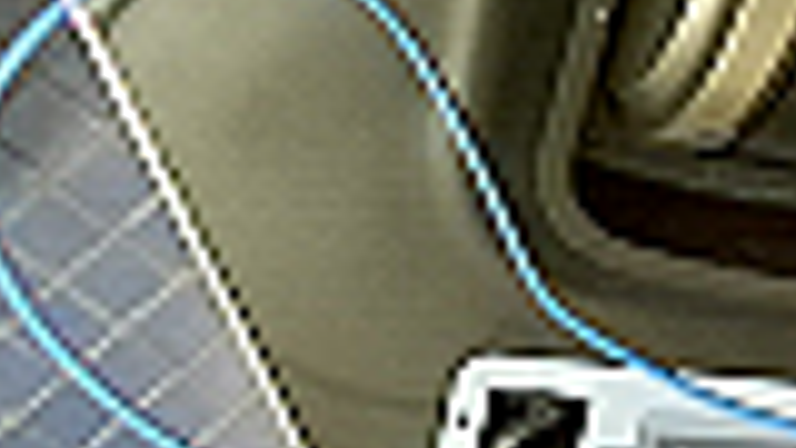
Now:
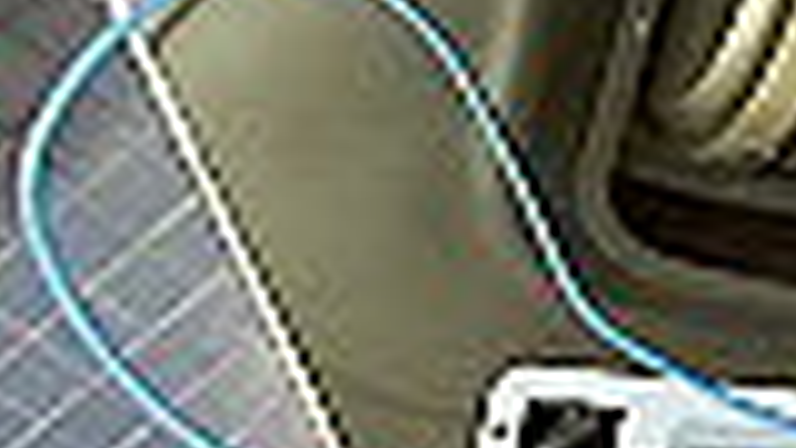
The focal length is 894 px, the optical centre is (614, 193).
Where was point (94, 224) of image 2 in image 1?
[62, 213]
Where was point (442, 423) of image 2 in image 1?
[402, 413]
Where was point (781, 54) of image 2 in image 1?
[731, 40]
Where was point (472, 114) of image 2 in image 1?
[432, 100]
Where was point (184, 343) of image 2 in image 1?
[160, 335]
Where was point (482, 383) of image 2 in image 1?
[443, 373]
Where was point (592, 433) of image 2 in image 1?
[554, 423]
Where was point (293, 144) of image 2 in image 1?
[248, 129]
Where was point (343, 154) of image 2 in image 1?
[299, 139]
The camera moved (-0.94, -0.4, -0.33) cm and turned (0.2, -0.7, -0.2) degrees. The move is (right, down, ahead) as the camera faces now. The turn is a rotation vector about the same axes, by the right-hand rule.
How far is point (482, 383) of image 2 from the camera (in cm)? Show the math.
In image 1: (443, 373)
Lens distortion: small
With the camera's turn undone = (443, 373) rotated by (-0.2, 0.7, 0.2) degrees = (454, 375)
Parallax in x = 454 - 482 = -28 px
Pixels from centre = 454 - 614 = -160 px
Depth = (focal length * move right - pixels from centre * move ahead) / parallax = (894 * (-0.94) - (-160) * (-0.33)) / (-28) = (-840.36 - 52.8) / (-28) = -893.16 / (-28) = 31.9 cm
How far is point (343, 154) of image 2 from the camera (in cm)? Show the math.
In image 1: (299, 139)
Lens distortion: small
With the camera's turn undone = (299, 139) rotated by (-0.2, 0.7, 0.2) degrees = (311, 141)
Parallax in x = 311 - 343 = -32 px
Pixels from centre = 311 - 614 = -303 px
Depth = (focal length * move right - pixels from centre * move ahead) / parallax = (894 * (-0.94) - (-303) * (-0.33)) / (-32) = (-840.36 - 99.99) / (-32) = -940.35 / (-32) = 29.4 cm
